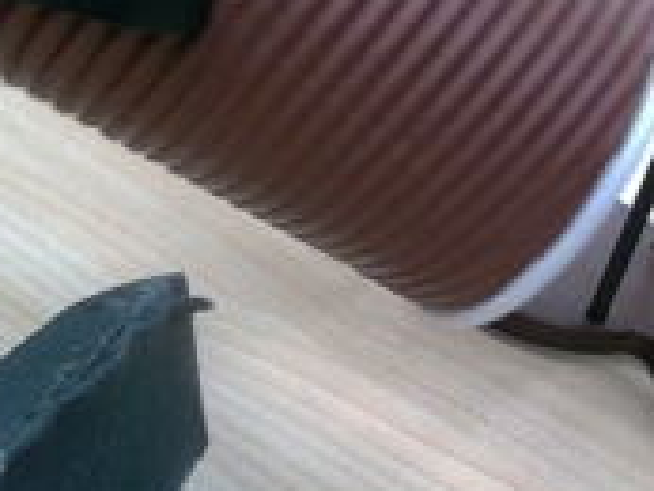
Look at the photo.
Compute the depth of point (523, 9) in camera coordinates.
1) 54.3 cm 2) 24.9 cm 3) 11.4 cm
3
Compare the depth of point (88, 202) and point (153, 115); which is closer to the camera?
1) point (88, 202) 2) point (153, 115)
2
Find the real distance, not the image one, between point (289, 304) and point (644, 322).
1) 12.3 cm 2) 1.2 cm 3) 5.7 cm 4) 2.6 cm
1
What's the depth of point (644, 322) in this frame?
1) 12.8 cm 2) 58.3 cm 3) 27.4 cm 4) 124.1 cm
3
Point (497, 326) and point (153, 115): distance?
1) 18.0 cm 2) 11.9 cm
1
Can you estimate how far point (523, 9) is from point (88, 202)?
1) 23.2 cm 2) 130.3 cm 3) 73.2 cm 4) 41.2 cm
1
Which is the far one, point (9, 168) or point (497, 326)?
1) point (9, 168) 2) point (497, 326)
1
